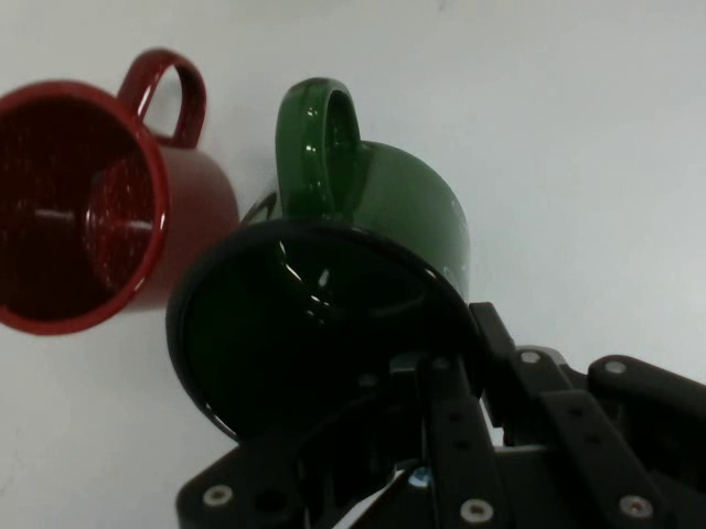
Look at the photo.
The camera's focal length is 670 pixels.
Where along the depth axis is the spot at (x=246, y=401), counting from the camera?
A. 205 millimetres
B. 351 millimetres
A
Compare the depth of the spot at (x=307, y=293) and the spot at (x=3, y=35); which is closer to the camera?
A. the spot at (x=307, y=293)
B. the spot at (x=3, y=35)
A
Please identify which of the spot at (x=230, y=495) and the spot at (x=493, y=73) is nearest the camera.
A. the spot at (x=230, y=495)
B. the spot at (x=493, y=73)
A
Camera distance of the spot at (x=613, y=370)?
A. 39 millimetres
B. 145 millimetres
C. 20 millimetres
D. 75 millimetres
B
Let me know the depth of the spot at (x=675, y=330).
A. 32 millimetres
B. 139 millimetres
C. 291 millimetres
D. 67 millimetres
C
